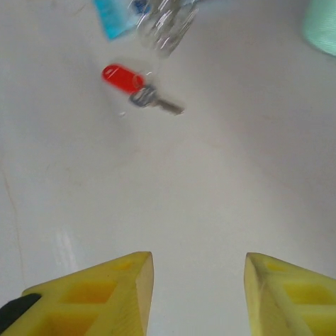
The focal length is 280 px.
How much do the fingers need to go left or right to get in line with the blue packet located at (112,12)? Use cm.
Answer: Left: 9.5 cm
What is the vertical displacement of the blue packet located at (112,12) from the gripper axis in the gripper frame? Use cm.
Answer: Up: 8.6 cm
Report the horizontal and vertical correction that brings the gripper in line with the red key located at (123,77). Use cm.
Answer: Left: 7.3 cm, up: 2.8 cm
Project the fingertip-to-red key located at (123,77) vector onto the approach axis: how long is it? Use cm.
Answer: 20.9 cm
How far off is the blue packet located at (112,12) from whoever took this picture? Use cm.
Answer: 30.3 cm
